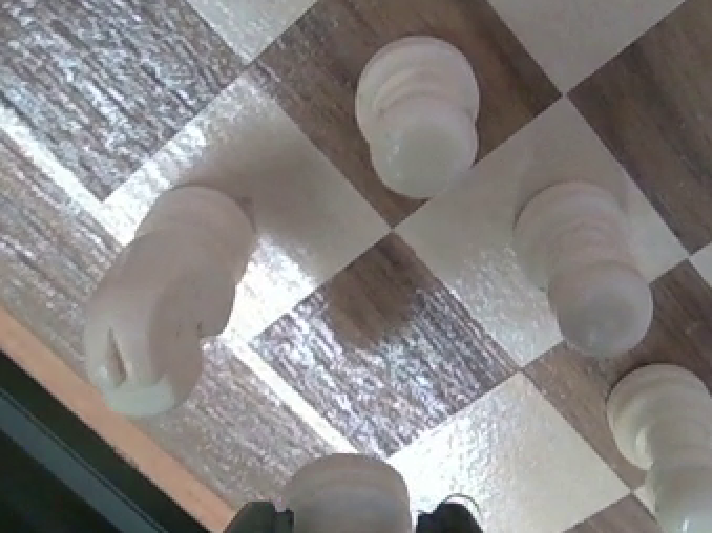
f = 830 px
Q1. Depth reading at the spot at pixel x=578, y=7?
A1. approx. 0.105 m

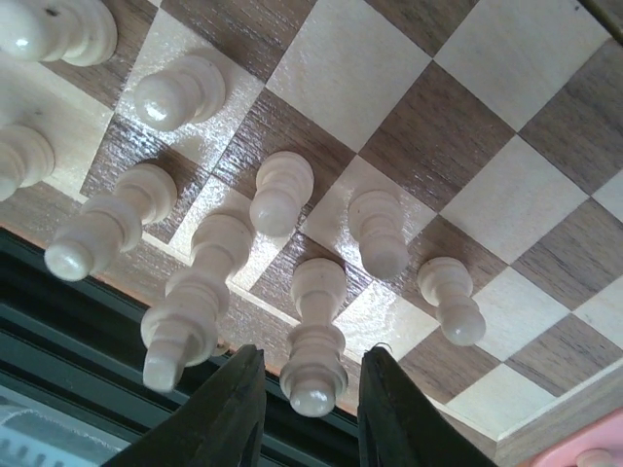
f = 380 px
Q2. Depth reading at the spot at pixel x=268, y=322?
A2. approx. 0.137 m

